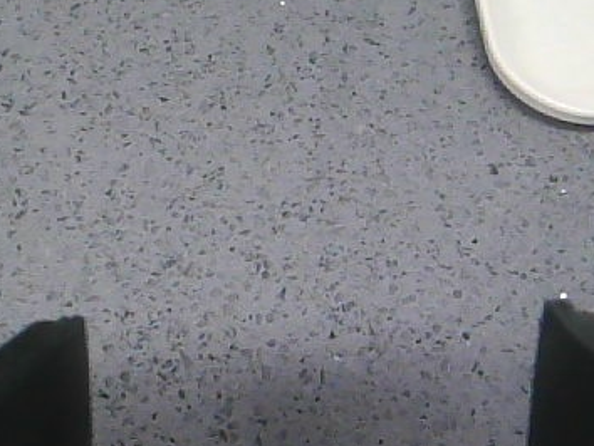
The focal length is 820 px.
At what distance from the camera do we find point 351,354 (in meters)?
0.25

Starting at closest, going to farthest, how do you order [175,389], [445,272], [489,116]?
[175,389] < [445,272] < [489,116]

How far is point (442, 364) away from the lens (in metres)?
0.25

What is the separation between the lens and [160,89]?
28.1 centimetres

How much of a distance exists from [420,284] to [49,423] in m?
0.17

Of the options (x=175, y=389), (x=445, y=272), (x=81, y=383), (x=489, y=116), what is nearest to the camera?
(x=81, y=383)

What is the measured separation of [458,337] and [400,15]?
0.404 feet

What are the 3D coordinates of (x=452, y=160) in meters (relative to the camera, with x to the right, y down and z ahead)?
(0.052, -0.021, 0.276)

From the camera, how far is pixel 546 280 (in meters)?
0.26

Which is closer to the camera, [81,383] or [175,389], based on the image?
[81,383]

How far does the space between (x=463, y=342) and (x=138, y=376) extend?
0.316ft

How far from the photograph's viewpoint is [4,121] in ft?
0.89

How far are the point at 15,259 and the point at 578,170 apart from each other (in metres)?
0.18

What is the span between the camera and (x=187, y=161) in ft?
0.89

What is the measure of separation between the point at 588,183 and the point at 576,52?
5.4cm

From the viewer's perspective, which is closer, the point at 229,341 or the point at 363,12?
the point at 229,341

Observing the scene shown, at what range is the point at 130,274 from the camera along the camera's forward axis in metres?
0.25

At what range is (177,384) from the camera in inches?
9.41

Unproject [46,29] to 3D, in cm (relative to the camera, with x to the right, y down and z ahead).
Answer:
(-8.8, -6.8, 28.9)

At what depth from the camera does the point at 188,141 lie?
27.3 cm

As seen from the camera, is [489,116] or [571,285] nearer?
[571,285]

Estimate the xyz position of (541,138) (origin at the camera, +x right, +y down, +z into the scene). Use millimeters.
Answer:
(84, -29, 282)
